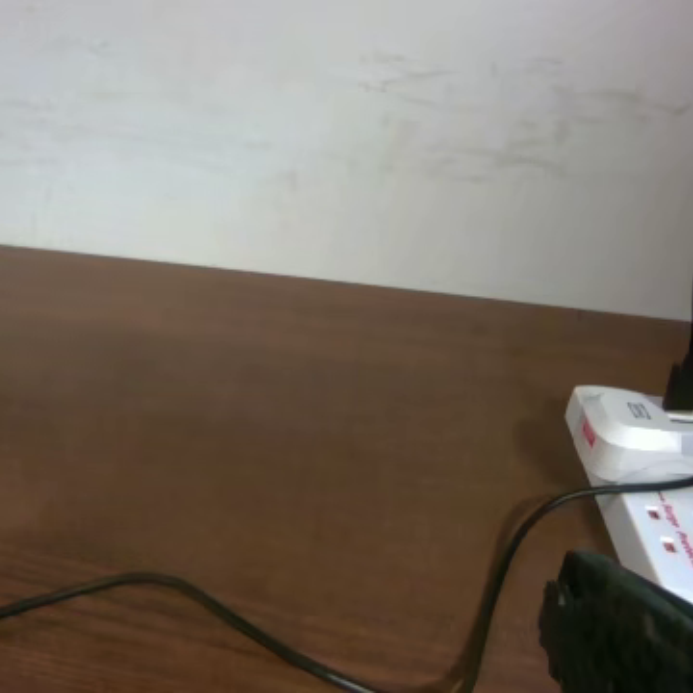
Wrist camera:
> Does the white adapter @ <686, 541> appear on the right-hand side relative to the gripper?
A) No
B) Yes
B)
> How far does the hand have to reach forward to get level with the white adapter @ <686, 541>?
A) 5.9 cm
B) 9.8 cm
C) 16.3 cm
C)
